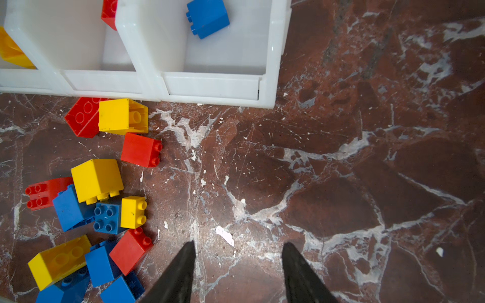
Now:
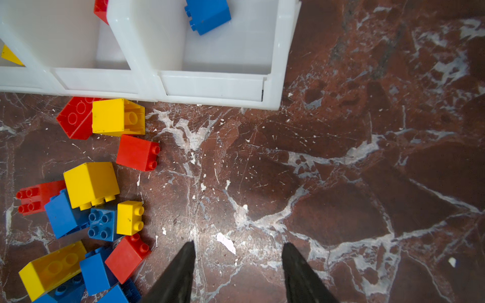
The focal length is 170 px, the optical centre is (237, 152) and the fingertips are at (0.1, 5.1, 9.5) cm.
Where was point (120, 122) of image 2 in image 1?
[125, 121]
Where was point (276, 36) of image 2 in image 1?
[270, 40]
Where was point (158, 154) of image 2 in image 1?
[160, 151]
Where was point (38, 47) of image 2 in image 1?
[50, 51]
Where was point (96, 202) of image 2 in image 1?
[101, 196]
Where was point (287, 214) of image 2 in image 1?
[282, 208]
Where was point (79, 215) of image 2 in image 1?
[85, 209]
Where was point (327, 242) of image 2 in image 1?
[321, 234]
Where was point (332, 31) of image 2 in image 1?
[324, 35]
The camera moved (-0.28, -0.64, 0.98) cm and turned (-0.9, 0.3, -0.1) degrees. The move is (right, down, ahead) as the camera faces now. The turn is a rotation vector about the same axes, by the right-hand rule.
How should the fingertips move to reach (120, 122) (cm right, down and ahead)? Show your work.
In image 1: (125, 121)
Lens distortion: small
With the camera's turn undone = (125, 121) rotated by (0.9, -0.3, 0.1) degrees = (123, 118)
Shift in y = 118 - 122 = -4 px, too small to triangulate
Depth by eye: about 17.5 cm
Right of the camera: about -12.0 cm
Down from the camera: about -2.8 cm
From the fingertips = (right, down, depth) - fingertips = (-12.0, -2.8, 17.5) - (0.1, 5.1, 9.5) = (-12.1, -7.9, 8.0) cm
Is that point where the fingertips would close? no
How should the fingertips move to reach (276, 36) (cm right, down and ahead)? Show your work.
In image 1: (270, 40)
Lens distortion: small
With the camera's turn undone = (270, 40) rotated by (0.9, -0.3, 0.1) degrees = (270, 36)
Shift in x = 270 - 276 = -6 px, too small to triangulate
Depth by eye: about 11.2 cm
Right of the camera: about 2.6 cm
Down from the camera: about -7.1 cm
From the fingertips = (right, down, depth) - fingertips = (2.6, -7.1, 11.2) - (0.1, 5.1, 9.5) = (2.5, -12.2, 1.7) cm
Is that point where the fingertips would close? no
